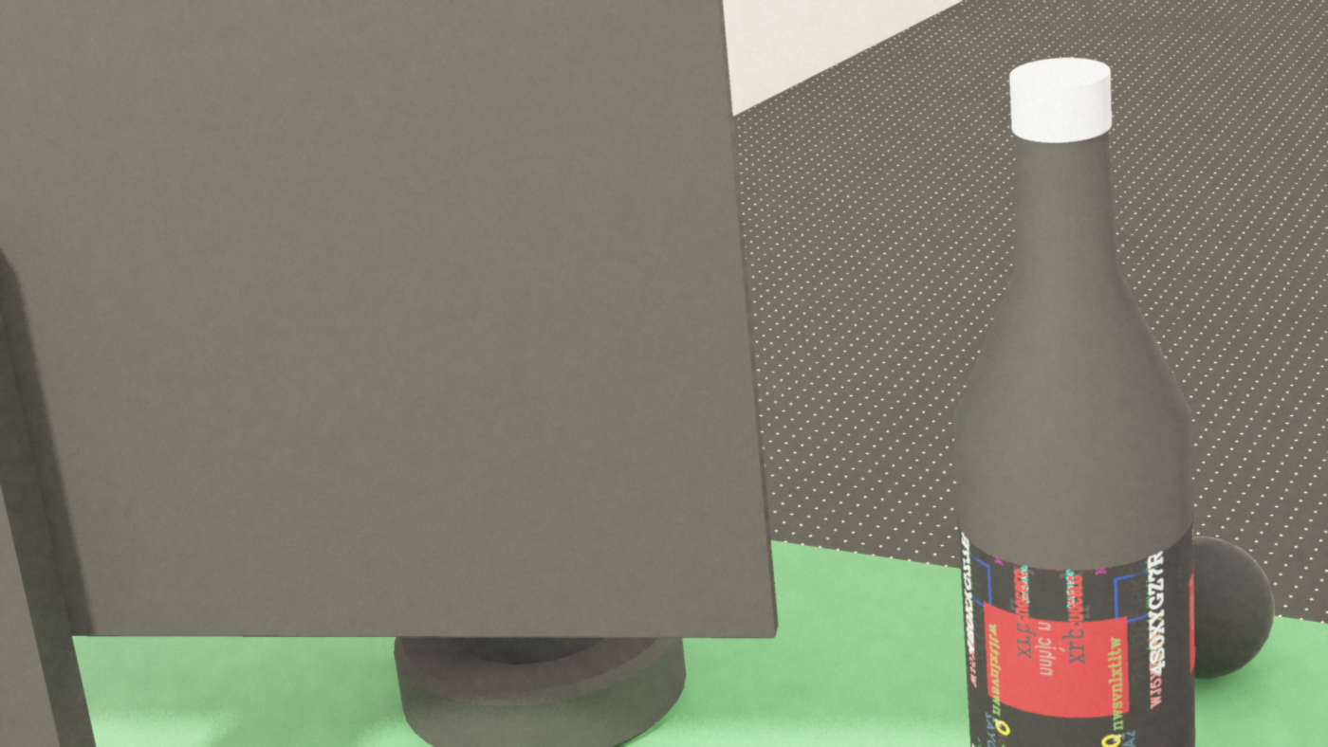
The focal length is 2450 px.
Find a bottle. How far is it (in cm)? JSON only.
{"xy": [1073, 464], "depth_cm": 75.7}
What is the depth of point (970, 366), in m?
3.629
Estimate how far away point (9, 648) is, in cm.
82.2
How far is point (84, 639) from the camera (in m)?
1.112
